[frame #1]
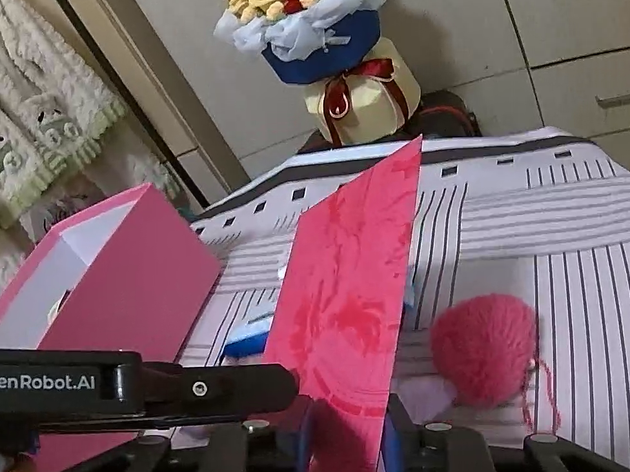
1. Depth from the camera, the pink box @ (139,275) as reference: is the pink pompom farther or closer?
closer
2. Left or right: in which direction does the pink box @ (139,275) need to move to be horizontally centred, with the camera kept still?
right
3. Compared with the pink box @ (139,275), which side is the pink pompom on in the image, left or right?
right
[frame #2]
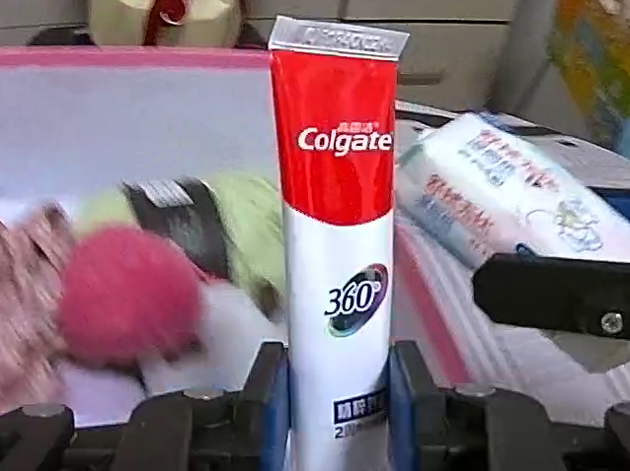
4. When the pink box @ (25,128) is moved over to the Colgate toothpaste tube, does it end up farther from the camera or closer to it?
closer
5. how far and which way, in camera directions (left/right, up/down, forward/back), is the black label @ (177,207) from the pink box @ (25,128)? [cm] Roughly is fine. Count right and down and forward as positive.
10, 4, -5
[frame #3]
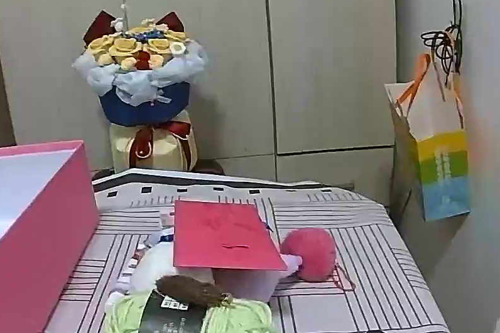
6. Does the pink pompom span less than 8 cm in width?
yes
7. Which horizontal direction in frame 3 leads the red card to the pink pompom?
right
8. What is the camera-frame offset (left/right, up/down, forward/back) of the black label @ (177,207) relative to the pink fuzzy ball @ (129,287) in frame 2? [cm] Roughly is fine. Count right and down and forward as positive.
1, -3, 7
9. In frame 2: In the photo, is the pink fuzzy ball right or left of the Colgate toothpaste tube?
left
